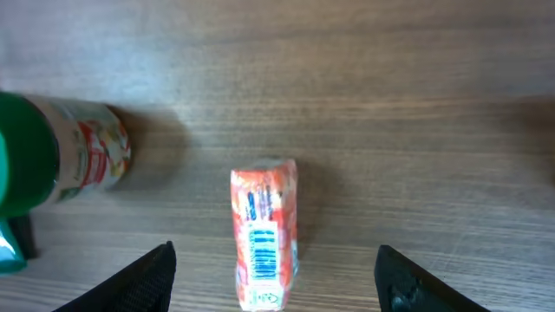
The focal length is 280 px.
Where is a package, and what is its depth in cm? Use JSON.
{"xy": [264, 181], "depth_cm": 13.4}
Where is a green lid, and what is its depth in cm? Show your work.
Pixel: (28, 139)
Edge pixels: (29, 102), (29, 209)
Size in the image = 209 - 102 = 107 px
Real size ≈ 5.4 cm
Distance = focal length × real size / size in the image = 280 × 5.4 / 107 = 14.1 cm
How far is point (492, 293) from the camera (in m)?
0.17
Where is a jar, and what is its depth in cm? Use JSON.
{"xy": [64, 139], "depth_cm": 15.0}
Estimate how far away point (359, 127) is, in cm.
17.8
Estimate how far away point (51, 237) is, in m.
0.23
